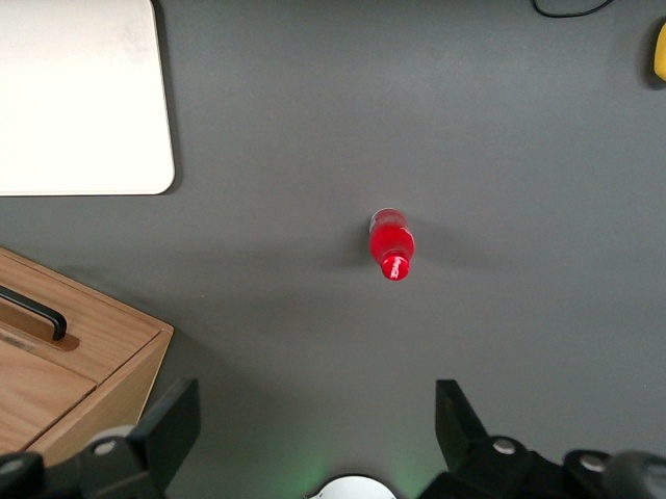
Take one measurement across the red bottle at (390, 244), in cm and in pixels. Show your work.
Real size: about 5.2 cm
Edge pixels: (368, 244), (414, 244)
Size in pixels = 414 - 368 = 46 px
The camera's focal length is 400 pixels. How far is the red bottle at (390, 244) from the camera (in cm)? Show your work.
Depth = focal length * real size / size in pixels = 400 * 5.2 / 46 = 45.2 cm
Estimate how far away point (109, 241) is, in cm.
61.1
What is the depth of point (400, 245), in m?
0.428
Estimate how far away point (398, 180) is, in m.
0.555
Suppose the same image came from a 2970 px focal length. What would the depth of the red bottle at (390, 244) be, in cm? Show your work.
Depth = focal length * real size / size in pixels = 2970 * 5.2 / 46 = 335.7 cm
